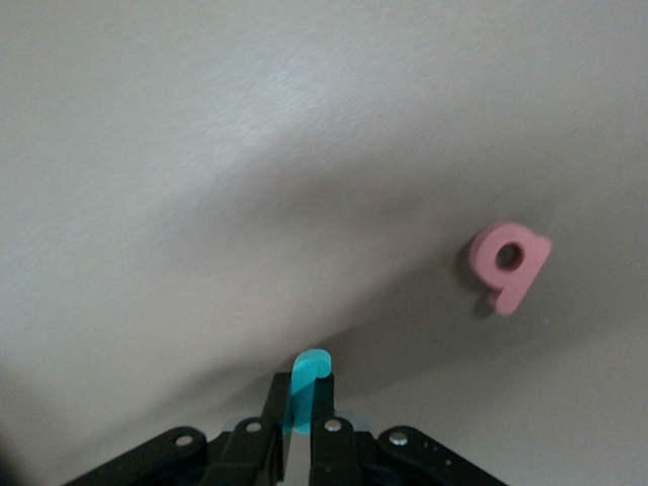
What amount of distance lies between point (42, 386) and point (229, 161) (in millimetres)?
125

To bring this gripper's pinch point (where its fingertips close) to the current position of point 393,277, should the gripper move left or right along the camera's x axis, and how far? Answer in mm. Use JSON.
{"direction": "right", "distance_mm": 36}

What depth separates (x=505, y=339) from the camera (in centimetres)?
15.9

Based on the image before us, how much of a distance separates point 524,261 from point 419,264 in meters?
0.039

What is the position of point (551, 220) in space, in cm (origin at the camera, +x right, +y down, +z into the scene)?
(8.5, -1.0, 14.8)

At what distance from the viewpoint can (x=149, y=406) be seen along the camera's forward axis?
6.54 inches

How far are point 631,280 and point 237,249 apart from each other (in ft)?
0.506

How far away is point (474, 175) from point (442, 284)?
0.043 metres

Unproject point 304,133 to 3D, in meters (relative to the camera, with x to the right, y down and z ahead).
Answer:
(-0.008, -0.041, 0.142)

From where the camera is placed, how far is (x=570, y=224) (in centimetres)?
14.8

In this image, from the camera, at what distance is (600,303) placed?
6.09 inches

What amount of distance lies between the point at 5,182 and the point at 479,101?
17.7 centimetres

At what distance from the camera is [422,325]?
0.158 metres

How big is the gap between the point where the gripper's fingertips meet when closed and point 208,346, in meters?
0.044

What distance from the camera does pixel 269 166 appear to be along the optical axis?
0.474 ft

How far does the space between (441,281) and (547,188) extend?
5.2cm

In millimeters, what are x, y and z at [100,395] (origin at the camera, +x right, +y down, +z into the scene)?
(-96, 63, 165)

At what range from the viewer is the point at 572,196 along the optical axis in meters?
0.146

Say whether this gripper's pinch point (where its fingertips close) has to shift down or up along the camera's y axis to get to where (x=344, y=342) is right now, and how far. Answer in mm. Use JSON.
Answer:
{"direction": "up", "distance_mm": 24}

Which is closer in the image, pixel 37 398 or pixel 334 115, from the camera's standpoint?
pixel 334 115

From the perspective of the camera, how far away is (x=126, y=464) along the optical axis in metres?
0.099

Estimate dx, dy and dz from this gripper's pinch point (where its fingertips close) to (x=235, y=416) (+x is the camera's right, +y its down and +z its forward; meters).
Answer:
(-0.029, 0.010, 0.003)

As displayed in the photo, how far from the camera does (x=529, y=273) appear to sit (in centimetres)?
14.7

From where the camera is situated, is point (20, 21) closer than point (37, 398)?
Yes
